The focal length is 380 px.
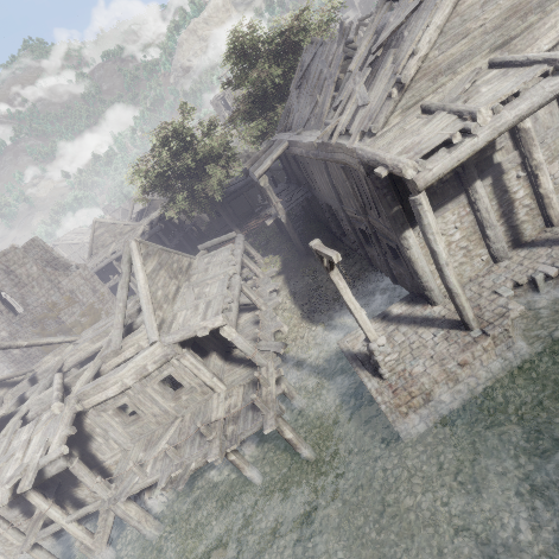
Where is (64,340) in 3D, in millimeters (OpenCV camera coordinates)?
(-12668, 3611, 22179)

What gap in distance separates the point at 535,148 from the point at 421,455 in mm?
9884

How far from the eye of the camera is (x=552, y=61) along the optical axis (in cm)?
954

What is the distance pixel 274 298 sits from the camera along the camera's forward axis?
18709mm

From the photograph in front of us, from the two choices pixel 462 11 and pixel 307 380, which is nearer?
pixel 462 11

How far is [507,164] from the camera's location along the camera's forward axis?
12.2 meters

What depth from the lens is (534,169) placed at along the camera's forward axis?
40.1ft

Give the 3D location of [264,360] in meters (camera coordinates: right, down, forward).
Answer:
(-0.59, 3.06, 14.14)

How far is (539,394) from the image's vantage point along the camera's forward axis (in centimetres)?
998

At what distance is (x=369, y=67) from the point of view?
41.9ft

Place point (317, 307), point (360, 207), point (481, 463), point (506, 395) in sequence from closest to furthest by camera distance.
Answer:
1. point (481, 463)
2. point (506, 395)
3. point (360, 207)
4. point (317, 307)

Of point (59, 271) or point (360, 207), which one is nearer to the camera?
point (360, 207)

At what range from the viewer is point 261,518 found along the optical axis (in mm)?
11962

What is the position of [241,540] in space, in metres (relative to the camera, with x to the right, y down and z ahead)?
(-1.22, 8.37, 11.80)

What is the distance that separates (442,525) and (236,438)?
20.5 feet

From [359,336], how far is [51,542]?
58.4 feet

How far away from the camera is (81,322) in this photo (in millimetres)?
30314

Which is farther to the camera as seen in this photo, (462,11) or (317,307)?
(317,307)

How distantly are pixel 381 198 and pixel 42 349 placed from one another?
30.5 m

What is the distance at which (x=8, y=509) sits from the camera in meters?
16.7

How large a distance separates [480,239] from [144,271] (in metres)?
12.6

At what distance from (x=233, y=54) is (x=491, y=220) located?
25436 millimetres

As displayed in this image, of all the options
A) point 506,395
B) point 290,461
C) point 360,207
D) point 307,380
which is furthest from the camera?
point 307,380
